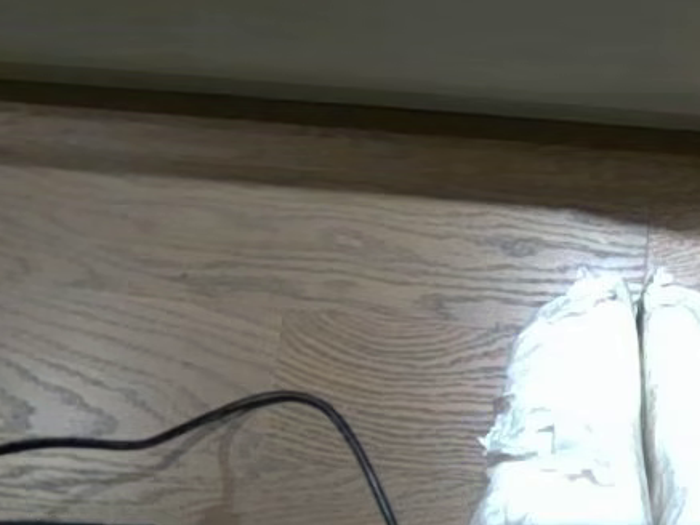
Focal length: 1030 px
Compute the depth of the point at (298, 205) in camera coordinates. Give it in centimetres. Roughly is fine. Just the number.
92
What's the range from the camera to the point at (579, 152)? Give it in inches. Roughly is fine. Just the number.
35
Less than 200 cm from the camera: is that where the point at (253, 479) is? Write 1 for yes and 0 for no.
1
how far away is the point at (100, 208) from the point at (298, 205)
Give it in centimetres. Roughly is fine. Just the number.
17
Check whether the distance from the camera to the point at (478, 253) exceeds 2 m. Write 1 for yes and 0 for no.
0
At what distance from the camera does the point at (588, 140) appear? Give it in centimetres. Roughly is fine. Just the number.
88
